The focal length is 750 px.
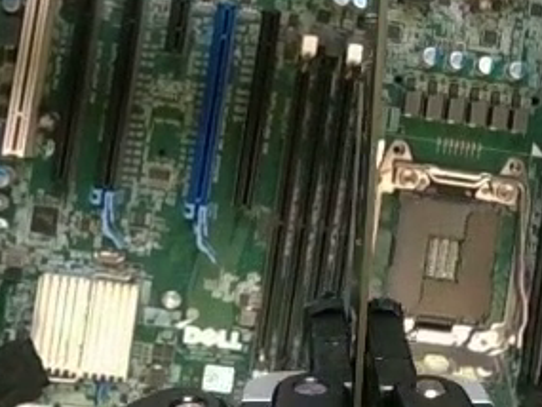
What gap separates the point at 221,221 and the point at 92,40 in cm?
9.9

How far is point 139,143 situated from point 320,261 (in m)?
0.098

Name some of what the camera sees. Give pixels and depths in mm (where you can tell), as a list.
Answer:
- processor socket (447,251): 350 mm
- ram (369,147)

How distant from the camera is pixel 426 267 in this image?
0.350 m

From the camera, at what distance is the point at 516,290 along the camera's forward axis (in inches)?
13.93

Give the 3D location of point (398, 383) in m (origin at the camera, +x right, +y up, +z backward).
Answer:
(0.020, -0.028, -0.121)

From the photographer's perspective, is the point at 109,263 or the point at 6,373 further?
the point at 109,263

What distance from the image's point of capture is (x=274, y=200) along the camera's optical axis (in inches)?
13.61

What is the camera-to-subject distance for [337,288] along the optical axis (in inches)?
13.74

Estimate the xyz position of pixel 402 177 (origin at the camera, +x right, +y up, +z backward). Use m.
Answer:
(0.060, 0.012, -0.344)

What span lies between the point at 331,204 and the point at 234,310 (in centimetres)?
6.6

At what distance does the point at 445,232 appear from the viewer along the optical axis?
0.350 m

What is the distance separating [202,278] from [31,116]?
0.342ft

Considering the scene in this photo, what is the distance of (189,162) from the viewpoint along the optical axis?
34.3cm

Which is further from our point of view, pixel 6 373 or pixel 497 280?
pixel 497 280

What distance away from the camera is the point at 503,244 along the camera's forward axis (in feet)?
1.156

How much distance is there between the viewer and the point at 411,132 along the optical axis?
34.6 cm
